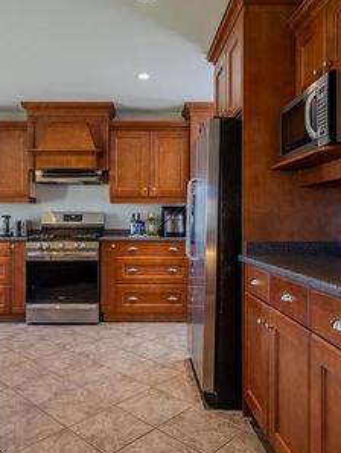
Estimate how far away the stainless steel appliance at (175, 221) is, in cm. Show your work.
Edge pixels: (173, 205), (173, 237)
Real span: about 37.8 cm
Span in pixels = 237 - 205 = 32 px
Focal length: about 350 px
Distance from the camera = focal length * real span / span in pixels = 350 * 37.8 / 32 = 413.4 cm
